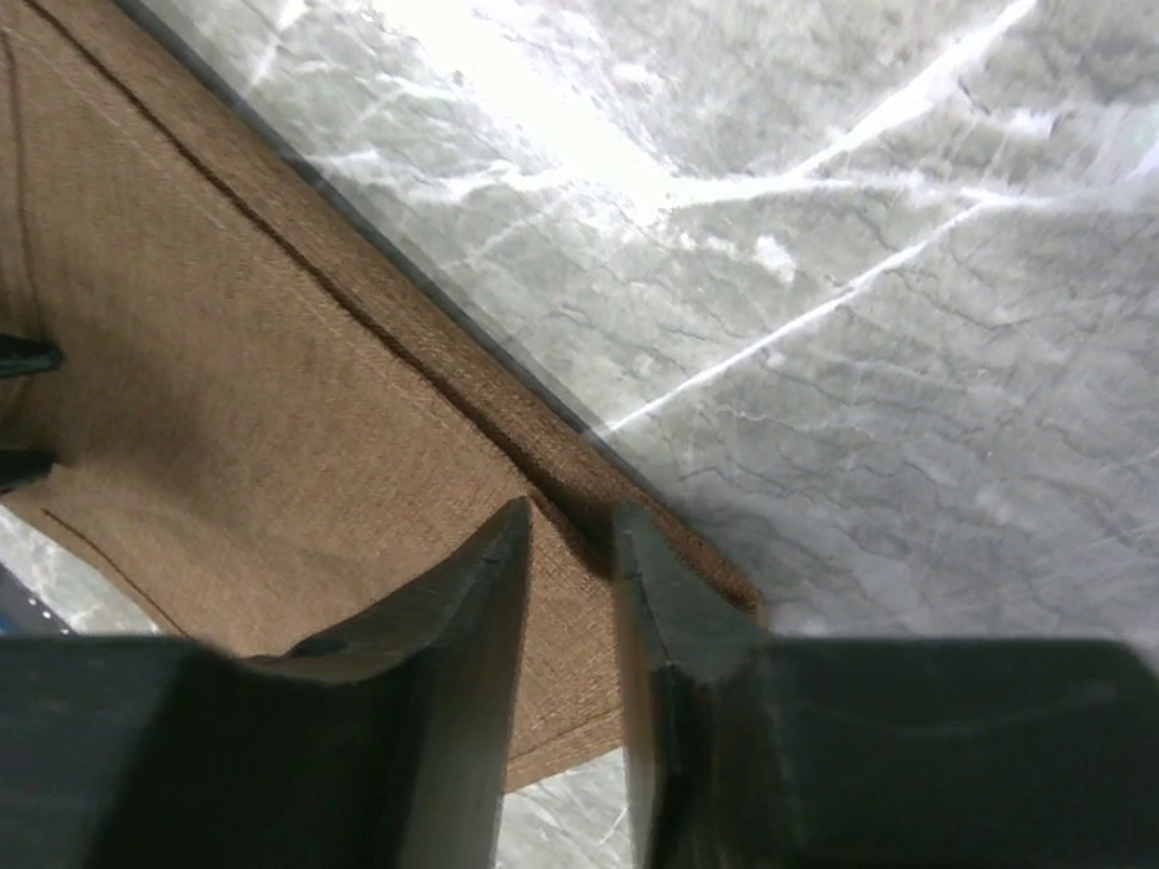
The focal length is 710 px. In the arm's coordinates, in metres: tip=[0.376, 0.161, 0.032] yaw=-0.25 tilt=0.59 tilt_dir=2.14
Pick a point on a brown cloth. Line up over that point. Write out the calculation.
Brown cloth: at (279, 433)
Going straight down, the gripper lands at: (591, 494)
Error right in the picture ≈ -0.097 m
Error up in the picture ≈ -0.007 m (measured parallel to the ground, though from here the point appears above the landing spot)
Picture right, in the arm's axes = (cos(yaw), sin(yaw)) = (cos(-0.25), sin(-0.25)) = (0.969, -0.247)
Picture up, in the arm's axes = (-sin(yaw), cos(yaw)) = (0.247, 0.969)
Move = error right * picture right + error up * picture up = -0.097 * (0.969, -0.247) + (-0.007) * (0.247, 0.969) = (-0.096, 0.017) m
Goal = tip + move = (0.376, 0.161) + (-0.096, 0.017) = (0.280, 0.178) m
Distance to move = sqrt((-0.096)^2 + 0.017^2) = 0.097 m
Lined up to begin with (within 0.02 m)? 0.097 >= 0.02, so no
